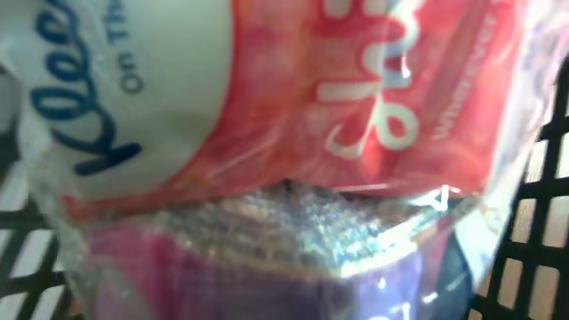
Would the surface at (x=60, y=285) be more than 80mm from the camera in this shot? Answer: Yes.
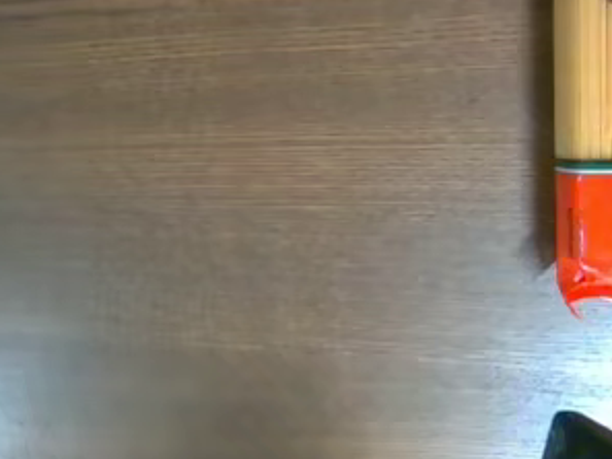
Would the surface at (x=578, y=297) be more than 460mm from the camera in this shot? Answer: No.
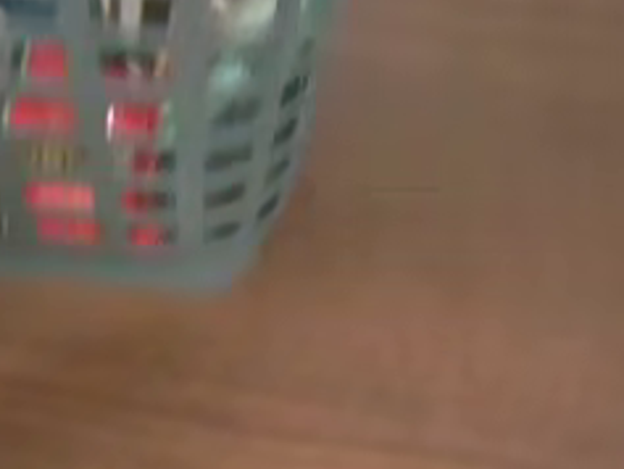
Would the surface at (x=114, y=412) be more than 200mm from the camera in this shot? Answer: Yes.
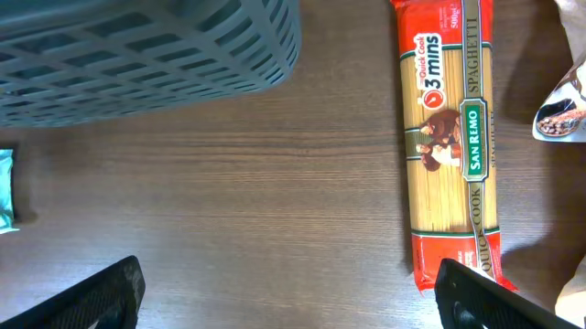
Would the surface at (x=506, y=286) be more than 100mm from the camera in this shot? Answer: Yes.
